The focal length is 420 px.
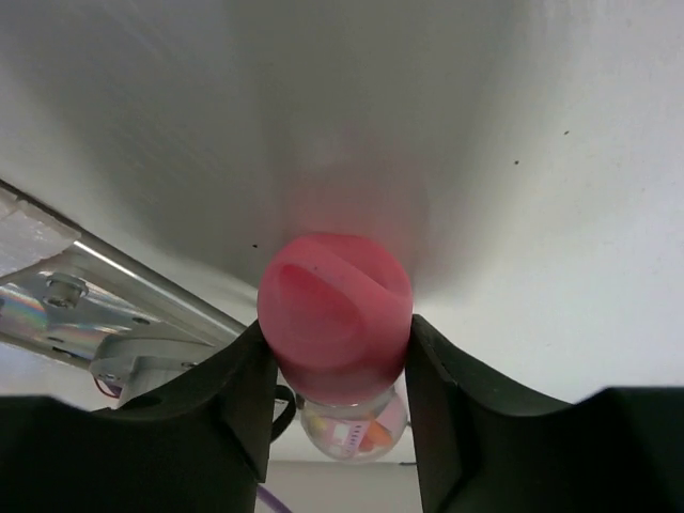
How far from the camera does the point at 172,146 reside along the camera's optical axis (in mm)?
95

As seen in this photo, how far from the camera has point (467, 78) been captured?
75mm

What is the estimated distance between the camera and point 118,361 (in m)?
0.150

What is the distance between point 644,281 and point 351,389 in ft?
0.318

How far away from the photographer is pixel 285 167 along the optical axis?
0.098 m

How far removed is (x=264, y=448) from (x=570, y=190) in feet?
0.333

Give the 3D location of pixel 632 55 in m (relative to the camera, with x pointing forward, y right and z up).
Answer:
(0.070, 0.048, 0.035)

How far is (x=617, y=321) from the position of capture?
0.503ft

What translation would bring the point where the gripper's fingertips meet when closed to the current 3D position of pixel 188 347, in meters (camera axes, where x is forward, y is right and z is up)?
(0.029, -0.066, -0.015)

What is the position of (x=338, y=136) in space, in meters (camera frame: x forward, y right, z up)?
(0.089, -0.002, 0.027)

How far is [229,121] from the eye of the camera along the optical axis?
0.288ft

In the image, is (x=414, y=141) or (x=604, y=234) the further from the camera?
(x=604, y=234)

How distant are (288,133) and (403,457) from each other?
0.420m

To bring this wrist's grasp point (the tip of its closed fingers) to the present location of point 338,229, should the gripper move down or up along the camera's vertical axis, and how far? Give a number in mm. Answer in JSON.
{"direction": "up", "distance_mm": 31}

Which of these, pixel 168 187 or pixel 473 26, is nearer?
pixel 473 26

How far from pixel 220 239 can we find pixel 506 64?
0.090m

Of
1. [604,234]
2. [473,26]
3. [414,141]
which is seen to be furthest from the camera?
[604,234]

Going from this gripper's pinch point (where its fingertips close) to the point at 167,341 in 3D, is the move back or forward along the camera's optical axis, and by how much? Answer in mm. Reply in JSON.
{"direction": "forward", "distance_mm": 26}

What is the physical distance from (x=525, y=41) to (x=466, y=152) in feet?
0.084

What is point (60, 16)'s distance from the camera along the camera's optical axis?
0.071m

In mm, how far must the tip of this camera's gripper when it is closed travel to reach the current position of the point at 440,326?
44

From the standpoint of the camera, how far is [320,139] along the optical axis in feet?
0.297

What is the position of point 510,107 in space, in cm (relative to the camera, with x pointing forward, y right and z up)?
(8.0, 3.1, 2.9)

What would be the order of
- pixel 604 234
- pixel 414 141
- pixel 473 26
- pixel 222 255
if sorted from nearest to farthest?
1. pixel 473 26
2. pixel 414 141
3. pixel 604 234
4. pixel 222 255

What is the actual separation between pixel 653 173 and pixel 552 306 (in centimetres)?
6.5

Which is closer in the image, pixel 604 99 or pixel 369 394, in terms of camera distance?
pixel 604 99

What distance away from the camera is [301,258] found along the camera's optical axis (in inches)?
4.41
